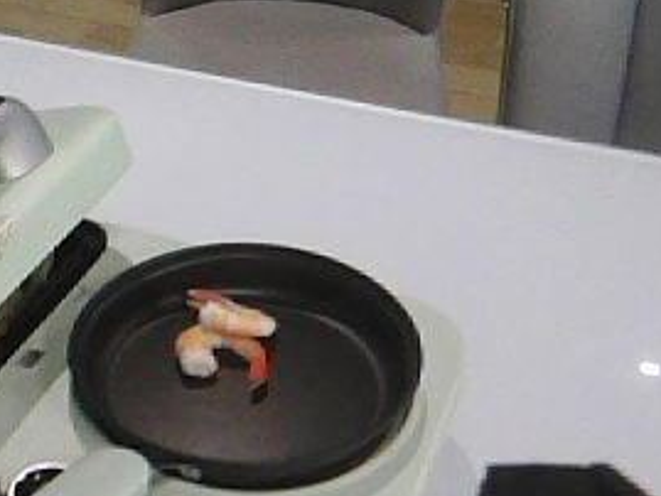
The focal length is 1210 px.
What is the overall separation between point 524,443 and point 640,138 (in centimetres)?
77.8

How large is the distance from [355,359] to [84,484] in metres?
0.174

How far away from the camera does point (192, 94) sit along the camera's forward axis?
93.1 cm

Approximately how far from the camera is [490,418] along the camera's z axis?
0.646 meters

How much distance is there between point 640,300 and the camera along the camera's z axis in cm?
74.3

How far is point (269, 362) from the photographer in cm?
58.3

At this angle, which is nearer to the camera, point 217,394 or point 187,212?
point 217,394

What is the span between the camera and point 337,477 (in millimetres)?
518

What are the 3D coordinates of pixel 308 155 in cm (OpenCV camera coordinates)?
(-1.6, -6.6, 86.3)

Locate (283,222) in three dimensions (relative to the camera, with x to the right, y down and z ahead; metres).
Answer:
(-0.030, -0.017, 0.788)

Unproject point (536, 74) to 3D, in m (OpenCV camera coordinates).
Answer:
(0.212, -0.180, 1.279)

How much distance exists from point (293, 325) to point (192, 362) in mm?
62

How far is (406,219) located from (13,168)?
1.061 ft

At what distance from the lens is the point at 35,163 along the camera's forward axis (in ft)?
1.814

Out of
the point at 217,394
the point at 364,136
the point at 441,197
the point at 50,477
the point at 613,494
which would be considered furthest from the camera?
the point at 364,136

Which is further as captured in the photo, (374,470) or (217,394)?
(217,394)

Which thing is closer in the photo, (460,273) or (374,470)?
(374,470)

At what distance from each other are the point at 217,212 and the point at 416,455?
302 mm

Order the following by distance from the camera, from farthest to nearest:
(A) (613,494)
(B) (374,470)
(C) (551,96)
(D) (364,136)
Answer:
(C) (551,96), (D) (364,136), (B) (374,470), (A) (613,494)

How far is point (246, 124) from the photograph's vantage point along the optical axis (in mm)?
895

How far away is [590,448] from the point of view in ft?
2.083

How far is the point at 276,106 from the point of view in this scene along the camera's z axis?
919 millimetres

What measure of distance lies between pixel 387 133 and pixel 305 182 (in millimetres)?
93
